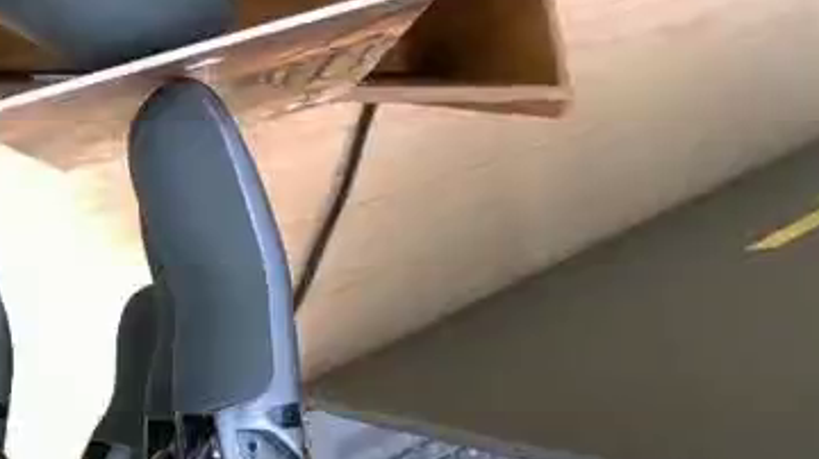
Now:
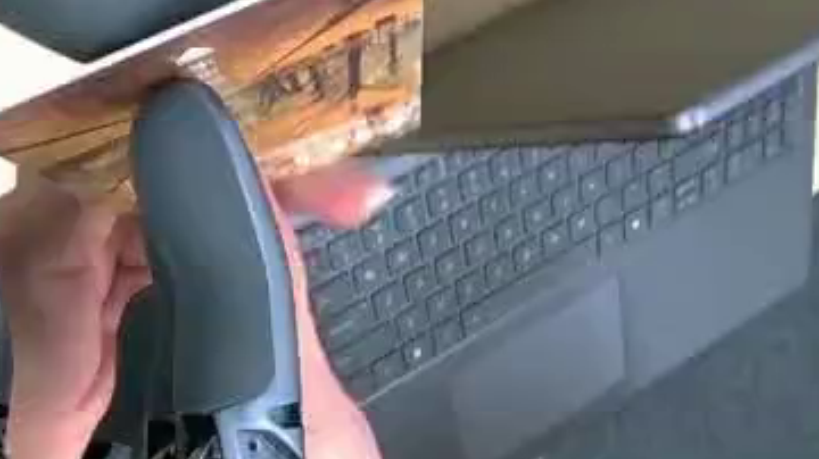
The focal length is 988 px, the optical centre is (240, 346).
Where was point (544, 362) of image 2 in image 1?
out of view
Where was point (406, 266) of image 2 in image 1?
out of view
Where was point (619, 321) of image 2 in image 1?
out of view
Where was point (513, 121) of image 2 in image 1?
[654, 457]
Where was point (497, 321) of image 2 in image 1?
out of view
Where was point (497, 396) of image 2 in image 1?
out of view
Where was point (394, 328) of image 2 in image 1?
out of view
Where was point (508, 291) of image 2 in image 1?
out of view
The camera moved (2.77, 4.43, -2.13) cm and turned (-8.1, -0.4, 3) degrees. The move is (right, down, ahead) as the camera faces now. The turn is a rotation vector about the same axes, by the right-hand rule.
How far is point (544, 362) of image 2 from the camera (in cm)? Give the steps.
Same point in image 1: out of view, so can't triangulate
Depth ≈ 55.9 cm
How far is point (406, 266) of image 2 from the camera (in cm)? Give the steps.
Same point in image 1: out of view, so can't triangulate
Depth ≈ 48.0 cm
